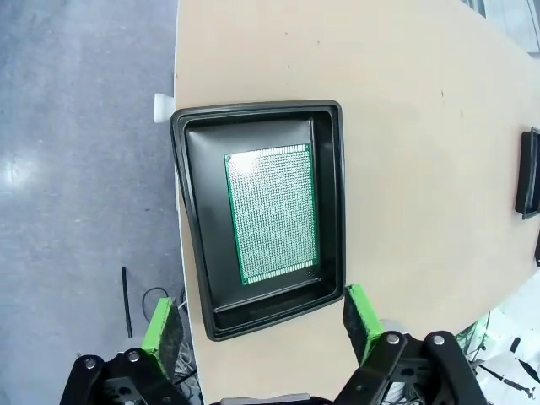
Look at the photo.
Looking at this picture, how long is the thin green circuit board at (x=268, y=180)? -> I'd put the thin green circuit board at (x=268, y=180) at 11.7 centimeters.
Could you tell me how far apart the shallow black plastic tray at (x=207, y=134) and the thin green circuit board at (x=268, y=180) really are? -> approx 6.7 centimeters
